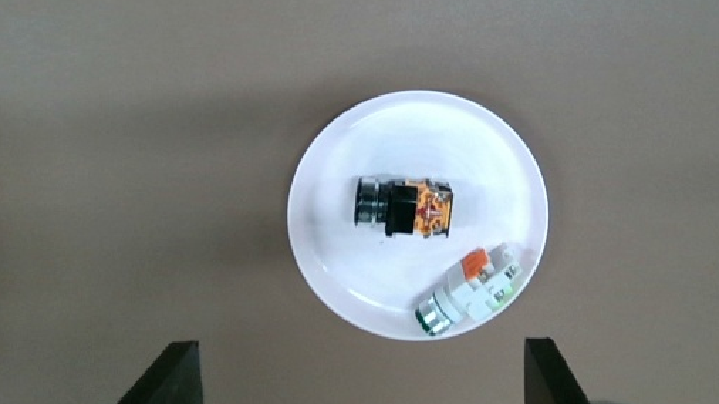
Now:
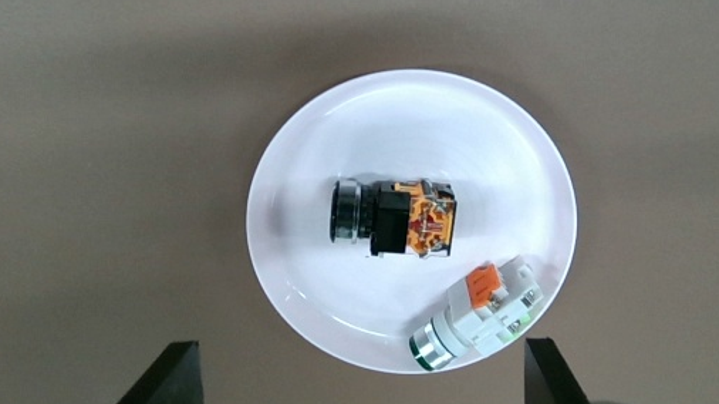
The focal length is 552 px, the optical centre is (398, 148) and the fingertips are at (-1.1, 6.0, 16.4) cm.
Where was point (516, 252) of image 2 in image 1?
[501, 240]
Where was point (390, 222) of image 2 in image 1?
[401, 211]
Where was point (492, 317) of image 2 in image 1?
[481, 287]
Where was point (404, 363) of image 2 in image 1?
[411, 331]
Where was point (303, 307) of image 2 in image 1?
[331, 284]
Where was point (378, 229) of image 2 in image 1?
[392, 216]
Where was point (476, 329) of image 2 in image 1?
[469, 296]
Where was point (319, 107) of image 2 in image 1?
[345, 121]
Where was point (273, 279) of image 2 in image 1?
[307, 259]
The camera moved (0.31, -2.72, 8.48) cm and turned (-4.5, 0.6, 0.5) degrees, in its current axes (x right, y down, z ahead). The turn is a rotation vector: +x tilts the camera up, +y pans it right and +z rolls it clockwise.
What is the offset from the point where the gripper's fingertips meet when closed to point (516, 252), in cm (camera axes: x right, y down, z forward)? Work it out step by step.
Same point in image 1: (501, 240)
Lens distortion: small
With the camera's turn undone = (501, 240) rotated by (4.5, -0.6, -0.5) degrees = (495, 195)
Shift in y = 195 - 252 = -57 px
Pixels from centre = 195 - 148 = 47 px
Depth = (focal length · move down - pixels from centre · move ahead) / shift = (552 · (-2.72) - 47 · 8.48) / (-57) = (-1501.44 - 398.56) / (-57) = -1900 / (-57) = 33.3 cm
Right of the camera = (x - centre x) · depth / focal length = (516 - 398) · 33.3 / 552 = 7.1 cm
Down from the camera = (y - centre y) · depth / focal length = (252 - 148) · 33.3 / 552 = 6.3 cm
From the fingertips = (right, down, depth) - fingertips = (7.1, 6.3, 33.3) - (-1.1, 6.0, 16.4) = (8.2, 0.3, 16.9) cm
Between the fingers? no
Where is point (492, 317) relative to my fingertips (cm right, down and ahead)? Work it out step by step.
Same point in image 1: (481, 287)
Lens distortion: small
With the camera's turn undone = (481, 287) rotated by (4.5, -0.6, -0.5) degrees = (475, 241)
Shift in y = 241 - 317 = -76 px
Pixels from centre = 241 - 148 = 93 px
Depth = (focal length · move down - pixels from centre · move ahead) / shift = (552 · (-2.72) - 93 · 8.48) / (-76) = (-1501.44 - 788.64) / (-76) = -2290.08 / (-76) = 30.1 cm
Right of the camera = (x - centre x) · depth / focal length = (492 - 398) · 30.1 / 552 = 5.1 cm
Down from the camera = (y - centre y) · depth / focal length = (317 - 148) · 30.1 / 552 = 9.2 cm
From the fingertips = (right, down, depth) - fingertips = (5.1, 9.2, 30.1) - (-1.1, 6.0, 16.4) = (6.2, 3.2, 13.7) cm
Between the fingers? no
